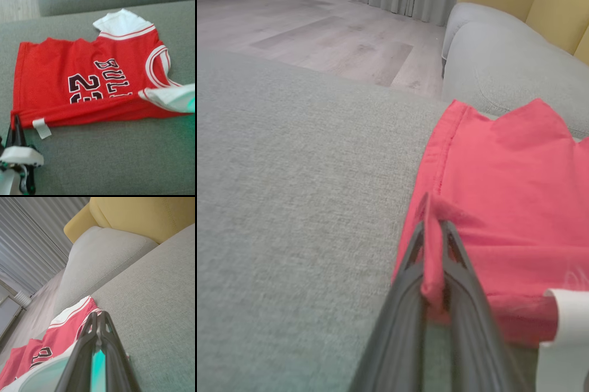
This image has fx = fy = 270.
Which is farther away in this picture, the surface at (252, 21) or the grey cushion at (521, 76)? The surface at (252, 21)
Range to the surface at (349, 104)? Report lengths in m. 0.255 m
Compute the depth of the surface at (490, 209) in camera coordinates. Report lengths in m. 0.158 m
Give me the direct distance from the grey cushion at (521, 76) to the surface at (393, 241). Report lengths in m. 0.580 m
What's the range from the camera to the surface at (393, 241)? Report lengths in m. 0.137 m
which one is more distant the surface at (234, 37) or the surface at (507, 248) The surface at (234, 37)
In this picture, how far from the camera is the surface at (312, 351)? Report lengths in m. 0.099 m
